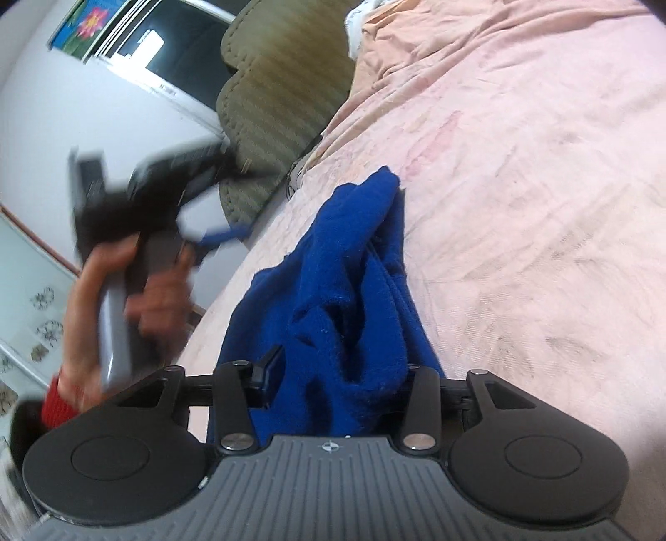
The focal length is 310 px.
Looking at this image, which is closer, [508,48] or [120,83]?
[508,48]

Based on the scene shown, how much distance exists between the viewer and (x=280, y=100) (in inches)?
52.83

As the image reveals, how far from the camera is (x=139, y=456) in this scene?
4.5 cm

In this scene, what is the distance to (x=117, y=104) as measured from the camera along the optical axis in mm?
1196

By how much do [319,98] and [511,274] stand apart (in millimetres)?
1555

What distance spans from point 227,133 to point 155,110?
0.460 m

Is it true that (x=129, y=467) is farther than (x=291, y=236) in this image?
No

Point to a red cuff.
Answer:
(60, 406)

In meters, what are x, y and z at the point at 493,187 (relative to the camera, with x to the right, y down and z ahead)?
(0.093, -0.051, 0.154)

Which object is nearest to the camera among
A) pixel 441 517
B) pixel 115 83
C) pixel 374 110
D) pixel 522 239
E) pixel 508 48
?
pixel 441 517

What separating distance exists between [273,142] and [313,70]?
435 millimetres

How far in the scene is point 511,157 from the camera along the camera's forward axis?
0.150 meters

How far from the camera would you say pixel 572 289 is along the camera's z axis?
0.285 ft

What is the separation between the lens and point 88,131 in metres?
1.192

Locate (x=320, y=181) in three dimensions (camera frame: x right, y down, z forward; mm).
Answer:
(-16, -179, 560)

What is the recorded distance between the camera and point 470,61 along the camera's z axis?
0.246 m

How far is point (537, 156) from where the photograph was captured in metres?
0.131

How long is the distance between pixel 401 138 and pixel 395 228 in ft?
0.526
